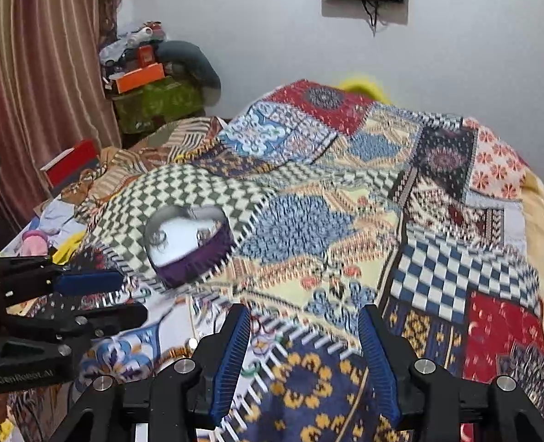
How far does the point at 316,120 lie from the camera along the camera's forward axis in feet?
2.060

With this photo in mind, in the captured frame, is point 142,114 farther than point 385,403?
Yes

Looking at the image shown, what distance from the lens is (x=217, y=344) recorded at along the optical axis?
0.088 meters

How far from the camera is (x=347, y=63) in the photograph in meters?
1.224

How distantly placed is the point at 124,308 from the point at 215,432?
0.095m

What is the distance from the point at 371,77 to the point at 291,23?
50.6cm

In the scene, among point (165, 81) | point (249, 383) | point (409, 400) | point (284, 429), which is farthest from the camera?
point (165, 81)

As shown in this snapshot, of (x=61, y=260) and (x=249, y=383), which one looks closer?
(x=249, y=383)

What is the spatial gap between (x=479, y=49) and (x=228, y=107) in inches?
58.65

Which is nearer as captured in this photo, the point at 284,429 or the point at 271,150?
the point at 284,429

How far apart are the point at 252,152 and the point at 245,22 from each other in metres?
1.260

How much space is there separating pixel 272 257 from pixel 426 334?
16.9 cm

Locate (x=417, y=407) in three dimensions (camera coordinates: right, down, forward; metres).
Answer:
(0.037, 0.049, 0.055)

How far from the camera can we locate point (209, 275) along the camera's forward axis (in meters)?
0.287

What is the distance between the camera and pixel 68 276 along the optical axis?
164 millimetres

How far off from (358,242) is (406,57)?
1.238 m

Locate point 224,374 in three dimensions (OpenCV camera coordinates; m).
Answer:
(-0.015, 0.046, 0.076)

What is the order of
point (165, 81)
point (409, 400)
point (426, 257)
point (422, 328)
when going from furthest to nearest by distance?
point (165, 81), point (426, 257), point (422, 328), point (409, 400)

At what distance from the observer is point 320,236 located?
0.300 m

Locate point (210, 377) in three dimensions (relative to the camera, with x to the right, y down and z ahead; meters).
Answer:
(-0.019, 0.045, 0.073)

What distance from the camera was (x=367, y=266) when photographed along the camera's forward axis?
0.802 feet

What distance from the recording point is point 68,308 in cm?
24.8

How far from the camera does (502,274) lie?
243 millimetres
